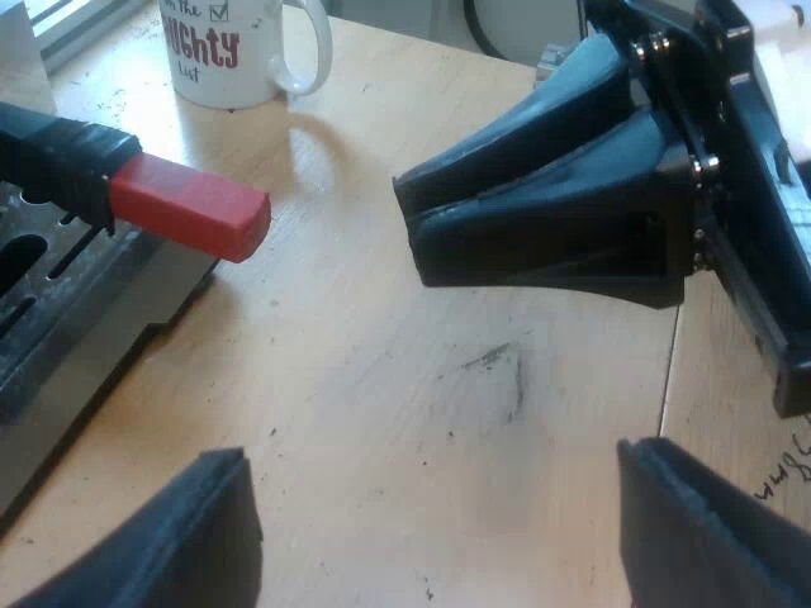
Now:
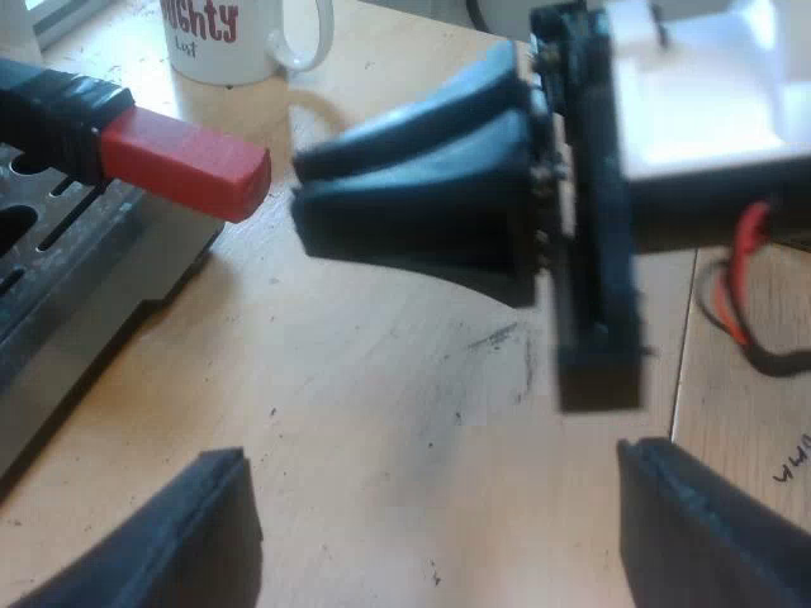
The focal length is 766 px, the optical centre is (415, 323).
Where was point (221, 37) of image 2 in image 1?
[222, 63]
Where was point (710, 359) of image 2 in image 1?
[695, 378]
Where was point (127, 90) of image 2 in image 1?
[135, 137]
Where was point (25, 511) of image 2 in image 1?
[37, 529]
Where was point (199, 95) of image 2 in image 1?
[202, 119]
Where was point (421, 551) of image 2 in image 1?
[414, 567]
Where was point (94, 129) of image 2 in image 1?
[104, 177]
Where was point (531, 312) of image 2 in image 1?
[525, 332]
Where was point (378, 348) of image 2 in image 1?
[374, 369]
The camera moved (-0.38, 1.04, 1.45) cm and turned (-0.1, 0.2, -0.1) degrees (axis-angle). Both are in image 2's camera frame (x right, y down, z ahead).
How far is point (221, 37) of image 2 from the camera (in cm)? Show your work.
In image 1: (222, 63)
Lens distortion: small
Without the rotation = (222, 63) rotated by (0.1, -0.2, 0.1) degrees = (219, 61)
Disparity in y = 61 - 37 = 24 px
Pixels from centre = 61 - 323 = -262 px
Depth = (focal length · move down - pixels from centre · move ahead) / disparity = (766 · 1.04 - (-262) · 1.45) / 24 = (796.64 - (-379.9)) / 24 = 1176.54 / 24 = 49.0 cm
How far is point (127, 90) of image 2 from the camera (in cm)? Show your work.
In image 1: (135, 137)
Lens distortion: small
Without the rotation = (135, 137) rotated by (0.1, -0.2, 0.1) degrees = (132, 135)
Disparity in y = 135 - 90 = 45 px
Pixels from centre = 135 - 323 = -188 px
Depth = (focal length · move down - pixels from centre · move ahead) / disparity = (766 · 1.04 - (-188) · 1.45) / 45 = (796.64 - (-272.6)) / 45 = 1069.24 / 45 = 23.8 cm
